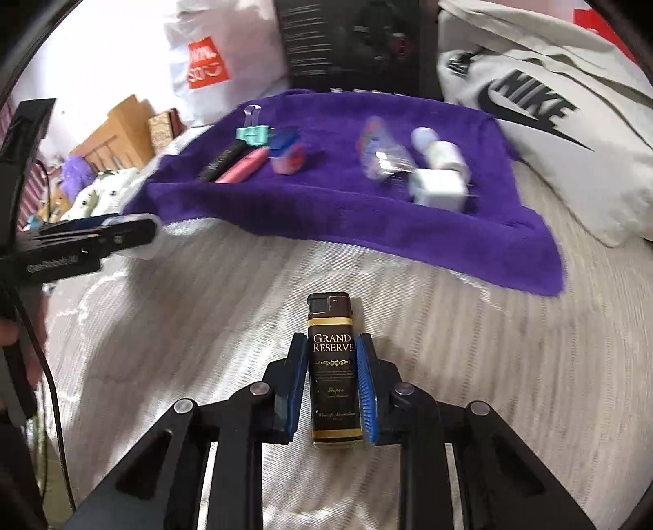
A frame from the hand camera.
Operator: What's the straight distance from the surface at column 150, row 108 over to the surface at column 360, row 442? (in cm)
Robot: 101.7 cm.
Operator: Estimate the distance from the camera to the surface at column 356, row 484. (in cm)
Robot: 8.8 cm.
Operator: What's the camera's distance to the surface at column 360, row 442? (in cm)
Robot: 9.8 cm.
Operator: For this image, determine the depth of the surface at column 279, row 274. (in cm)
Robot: 15.9 cm.
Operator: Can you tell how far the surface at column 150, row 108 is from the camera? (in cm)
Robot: 54.3 cm.
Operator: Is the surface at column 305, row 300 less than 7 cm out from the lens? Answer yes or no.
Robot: No.
